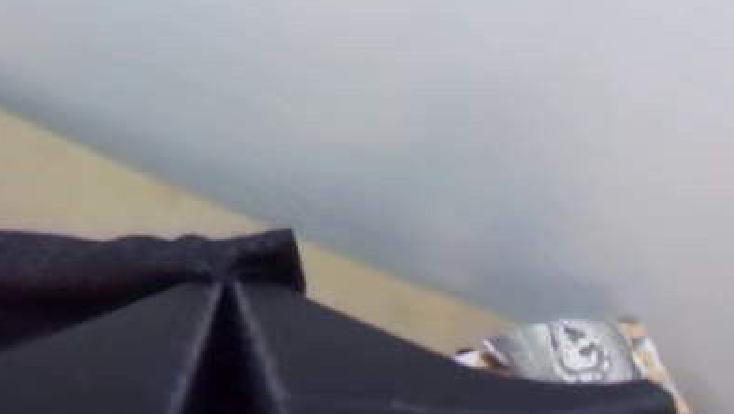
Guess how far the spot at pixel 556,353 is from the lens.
48.0cm.
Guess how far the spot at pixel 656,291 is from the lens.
72.4cm.
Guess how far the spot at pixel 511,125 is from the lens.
64.9cm.
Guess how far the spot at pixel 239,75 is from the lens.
69.3cm.
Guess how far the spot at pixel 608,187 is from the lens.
66.3cm.
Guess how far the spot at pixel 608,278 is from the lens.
72.8cm.
